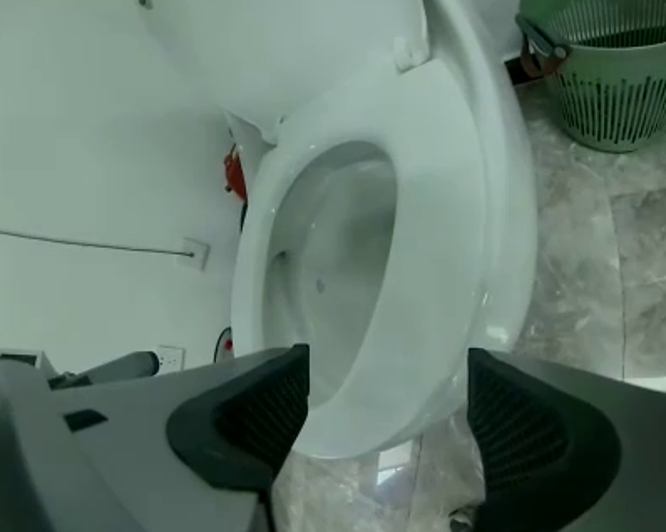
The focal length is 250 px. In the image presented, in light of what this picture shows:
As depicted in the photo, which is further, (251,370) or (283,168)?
(283,168)

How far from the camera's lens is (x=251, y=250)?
0.374 meters

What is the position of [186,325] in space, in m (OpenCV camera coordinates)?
(-0.473, 0.198, 0.791)

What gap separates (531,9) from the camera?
217 millimetres

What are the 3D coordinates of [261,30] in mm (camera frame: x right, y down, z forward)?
(-104, -289, 239)

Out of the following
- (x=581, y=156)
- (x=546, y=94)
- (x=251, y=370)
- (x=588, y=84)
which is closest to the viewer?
(x=251, y=370)

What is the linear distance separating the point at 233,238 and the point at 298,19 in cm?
78.0

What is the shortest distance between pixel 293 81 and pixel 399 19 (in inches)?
6.74

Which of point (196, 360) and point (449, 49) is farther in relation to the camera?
point (196, 360)

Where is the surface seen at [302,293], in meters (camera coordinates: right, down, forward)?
(-0.052, 0.046, 0.432)

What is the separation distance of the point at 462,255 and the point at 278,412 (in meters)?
0.141

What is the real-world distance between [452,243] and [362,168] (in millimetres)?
258

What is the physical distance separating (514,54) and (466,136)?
624 mm

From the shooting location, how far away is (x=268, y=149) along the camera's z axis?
0.422 metres

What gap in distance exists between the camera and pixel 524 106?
0.464 meters

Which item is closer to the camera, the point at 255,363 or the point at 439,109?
the point at 255,363

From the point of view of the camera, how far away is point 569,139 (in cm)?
37.7

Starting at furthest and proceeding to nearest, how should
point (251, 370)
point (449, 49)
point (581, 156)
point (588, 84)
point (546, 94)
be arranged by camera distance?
point (546, 94)
point (581, 156)
point (588, 84)
point (449, 49)
point (251, 370)

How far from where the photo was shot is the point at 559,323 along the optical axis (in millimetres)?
375

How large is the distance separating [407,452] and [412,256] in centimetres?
61.4

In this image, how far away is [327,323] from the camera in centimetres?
40.8

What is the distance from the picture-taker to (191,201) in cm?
80.3

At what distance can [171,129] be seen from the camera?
0.738 m
